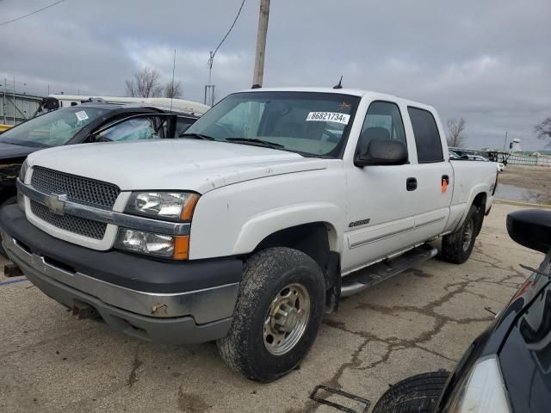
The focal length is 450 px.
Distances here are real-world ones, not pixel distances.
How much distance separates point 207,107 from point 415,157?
27.2 feet

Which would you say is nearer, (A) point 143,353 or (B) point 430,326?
(A) point 143,353

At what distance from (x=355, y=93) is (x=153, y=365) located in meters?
2.57

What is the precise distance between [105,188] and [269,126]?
5.40ft

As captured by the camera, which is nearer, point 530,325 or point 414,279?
point 530,325

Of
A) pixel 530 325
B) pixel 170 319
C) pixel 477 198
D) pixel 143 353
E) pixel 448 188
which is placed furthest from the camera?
pixel 477 198

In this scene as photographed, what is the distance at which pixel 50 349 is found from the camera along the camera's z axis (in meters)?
3.10

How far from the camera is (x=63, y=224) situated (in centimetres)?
261

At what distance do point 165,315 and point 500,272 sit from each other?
17.1 ft

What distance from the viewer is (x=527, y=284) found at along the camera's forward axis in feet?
5.71

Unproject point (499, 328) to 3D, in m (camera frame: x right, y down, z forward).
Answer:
(0.69, 0.37, 1.38)

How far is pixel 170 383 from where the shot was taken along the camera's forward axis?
2.82 meters

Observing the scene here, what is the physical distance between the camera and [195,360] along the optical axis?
10.2 feet

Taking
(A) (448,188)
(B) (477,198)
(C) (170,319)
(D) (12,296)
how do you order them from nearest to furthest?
(C) (170,319)
(D) (12,296)
(A) (448,188)
(B) (477,198)

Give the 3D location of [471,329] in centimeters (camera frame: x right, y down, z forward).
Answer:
(175, 109, 402)

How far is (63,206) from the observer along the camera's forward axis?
2.54m

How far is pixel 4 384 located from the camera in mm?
2676

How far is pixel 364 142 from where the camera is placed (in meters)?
3.52

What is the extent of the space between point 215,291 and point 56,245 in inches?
38.7

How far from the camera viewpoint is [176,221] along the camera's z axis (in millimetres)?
2213

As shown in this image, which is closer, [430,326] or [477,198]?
[430,326]

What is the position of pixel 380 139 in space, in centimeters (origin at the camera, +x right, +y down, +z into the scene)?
(76, -48, 324)

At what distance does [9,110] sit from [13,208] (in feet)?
86.5
